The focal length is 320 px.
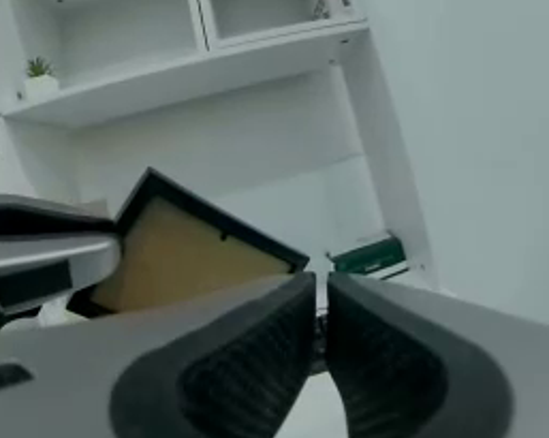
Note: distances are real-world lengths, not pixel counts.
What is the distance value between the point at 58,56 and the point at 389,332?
931 millimetres

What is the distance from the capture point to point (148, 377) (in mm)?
61

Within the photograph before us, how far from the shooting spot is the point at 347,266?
70.4 cm

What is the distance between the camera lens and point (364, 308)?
9.3cm

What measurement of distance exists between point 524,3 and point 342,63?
0.611 metres

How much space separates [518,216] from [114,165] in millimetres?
1079

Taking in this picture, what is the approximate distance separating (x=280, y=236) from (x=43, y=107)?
586 mm

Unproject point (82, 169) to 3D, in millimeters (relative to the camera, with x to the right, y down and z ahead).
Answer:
(-482, -98, 760)

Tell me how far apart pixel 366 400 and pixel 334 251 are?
67.6 centimetres

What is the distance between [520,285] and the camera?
81.7 centimetres

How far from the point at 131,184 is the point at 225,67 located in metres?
0.412

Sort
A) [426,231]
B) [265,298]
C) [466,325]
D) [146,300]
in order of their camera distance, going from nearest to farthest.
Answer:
1. [466,325]
2. [265,298]
3. [146,300]
4. [426,231]

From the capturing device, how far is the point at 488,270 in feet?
2.630

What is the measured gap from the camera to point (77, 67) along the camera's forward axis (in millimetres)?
714

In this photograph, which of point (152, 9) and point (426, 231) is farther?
point (152, 9)

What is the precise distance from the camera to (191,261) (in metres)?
0.232

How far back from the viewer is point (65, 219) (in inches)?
7.91

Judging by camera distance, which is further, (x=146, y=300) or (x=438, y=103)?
(x=438, y=103)

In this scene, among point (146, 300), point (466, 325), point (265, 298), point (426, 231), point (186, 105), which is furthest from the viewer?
point (186, 105)

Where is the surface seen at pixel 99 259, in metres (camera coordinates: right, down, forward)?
(-0.101, 0.027, 0.186)

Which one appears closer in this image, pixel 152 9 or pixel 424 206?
pixel 424 206

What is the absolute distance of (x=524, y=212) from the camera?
0.759m

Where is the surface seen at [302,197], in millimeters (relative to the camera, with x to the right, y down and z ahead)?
(68, -51, 804)
